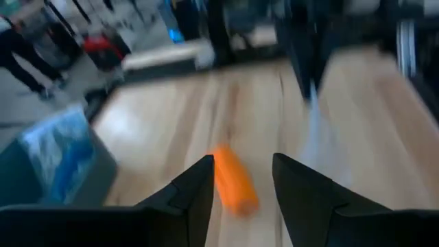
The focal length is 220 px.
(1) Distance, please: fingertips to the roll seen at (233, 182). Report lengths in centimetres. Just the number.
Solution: 22.0
